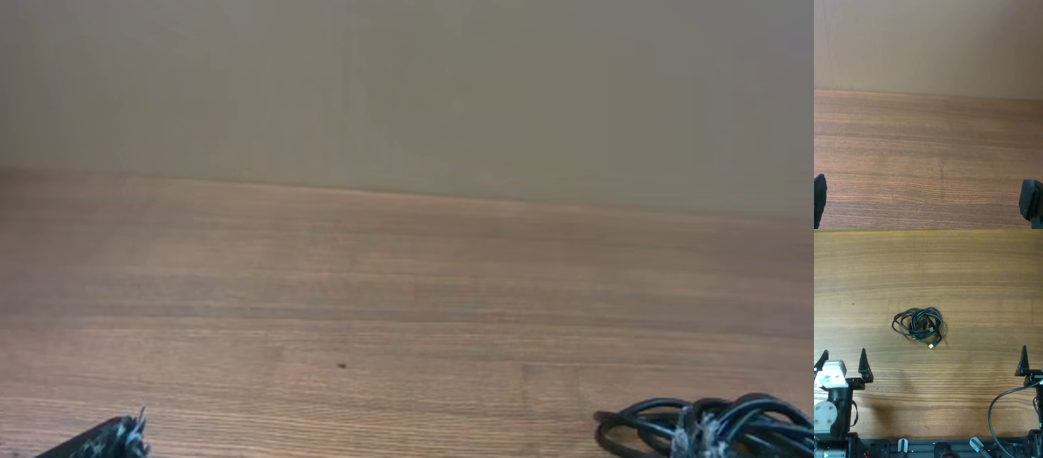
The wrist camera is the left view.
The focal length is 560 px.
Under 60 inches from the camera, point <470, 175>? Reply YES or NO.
YES
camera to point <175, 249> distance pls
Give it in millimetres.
Close to 492 millimetres.
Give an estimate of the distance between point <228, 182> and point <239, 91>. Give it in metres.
Somewhere around 0.103 metres.
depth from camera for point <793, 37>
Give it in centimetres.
About 54.5 centimetres from the camera.
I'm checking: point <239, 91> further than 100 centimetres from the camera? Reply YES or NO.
NO
